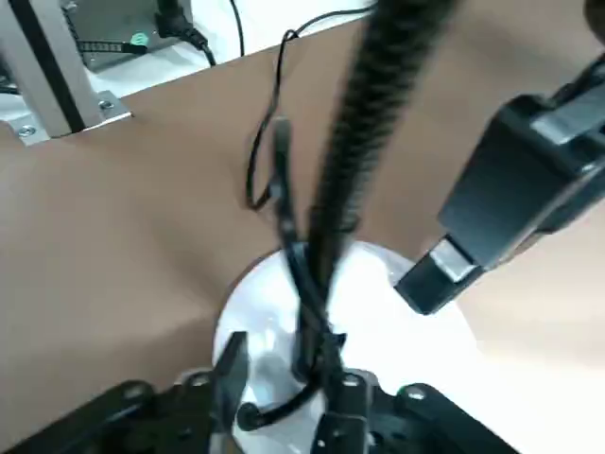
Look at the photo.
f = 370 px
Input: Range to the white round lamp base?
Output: 20.1 centimeters.
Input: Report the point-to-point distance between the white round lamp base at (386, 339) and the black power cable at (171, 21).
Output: 38.6 centimeters.
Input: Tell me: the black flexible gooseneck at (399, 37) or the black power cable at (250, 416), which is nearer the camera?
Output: The black flexible gooseneck.
